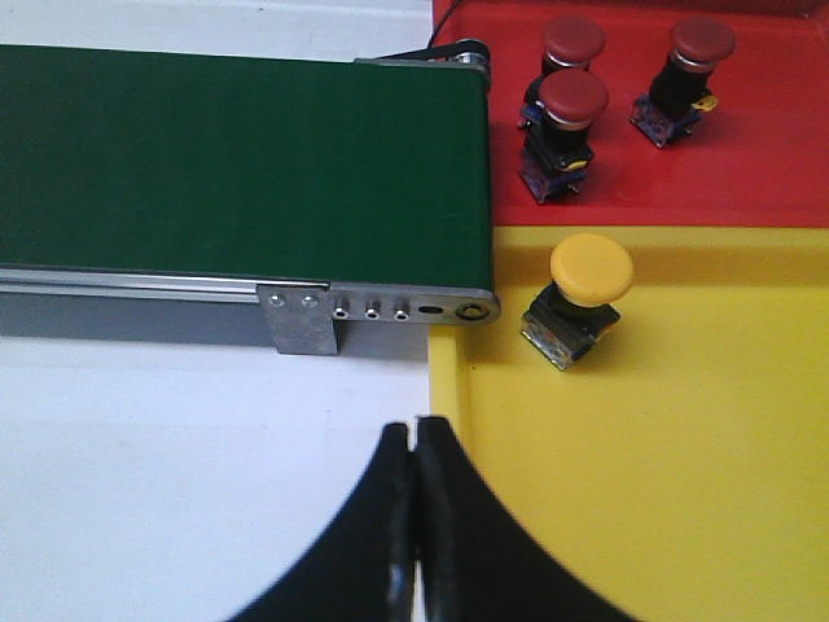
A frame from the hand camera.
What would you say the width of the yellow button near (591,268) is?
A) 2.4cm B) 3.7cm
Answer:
B
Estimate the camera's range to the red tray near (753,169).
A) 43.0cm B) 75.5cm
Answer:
A
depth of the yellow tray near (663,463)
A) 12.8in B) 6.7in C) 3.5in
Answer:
A
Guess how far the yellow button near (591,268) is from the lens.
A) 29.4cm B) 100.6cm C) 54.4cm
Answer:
A
